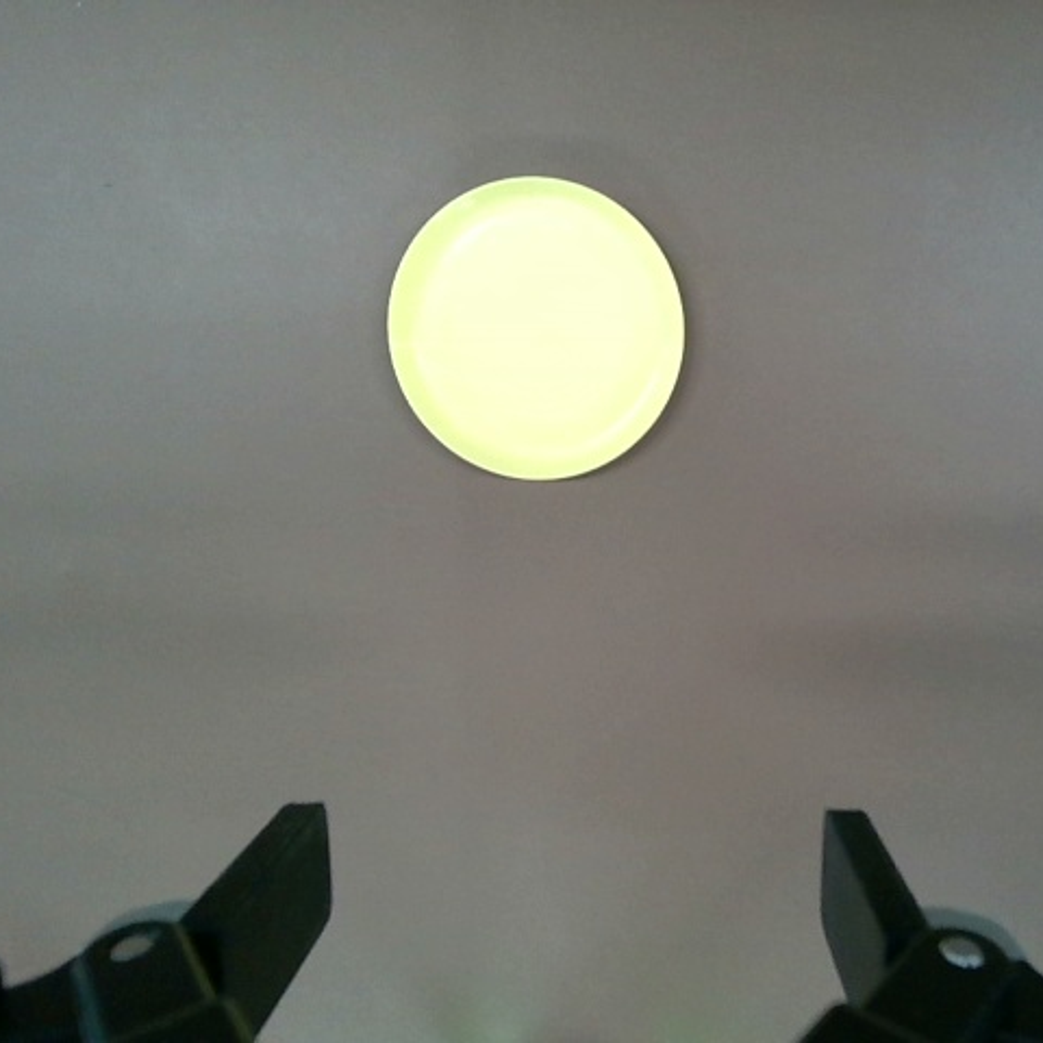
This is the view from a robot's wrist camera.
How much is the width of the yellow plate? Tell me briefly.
Somewhere near 18.6 cm.

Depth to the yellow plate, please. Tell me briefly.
Estimated at 53.6 cm.

